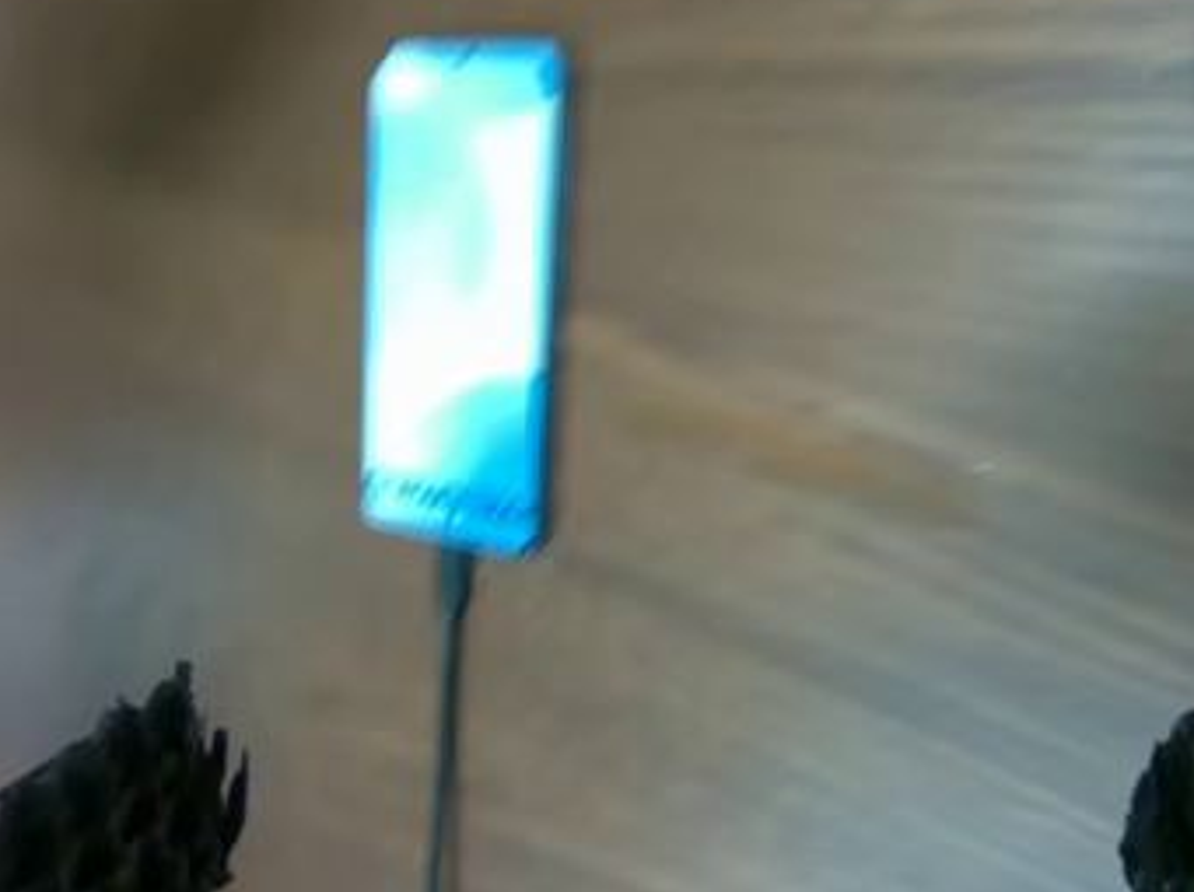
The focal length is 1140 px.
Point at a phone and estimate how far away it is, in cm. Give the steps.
Location: (467, 92)
Opposite edges: (459, 546), (469, 36)
Span in the image = sqrt((469 - 459)^2 + (546 - 36)^2) = 510 px
Physical span: about 16.5 cm
Distance from the camera = focal length * physical span / span in the image = 1140 * 16.5 / 510 = 36.9 cm
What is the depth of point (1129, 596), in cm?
27.9
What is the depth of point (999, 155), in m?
0.286
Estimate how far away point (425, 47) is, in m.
0.370
